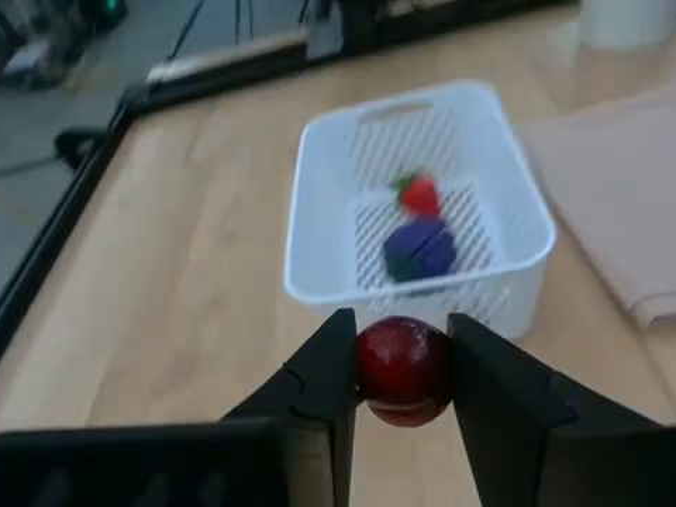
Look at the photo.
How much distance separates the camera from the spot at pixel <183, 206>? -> roughly 0.486 m
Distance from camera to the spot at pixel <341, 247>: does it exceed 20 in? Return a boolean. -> false
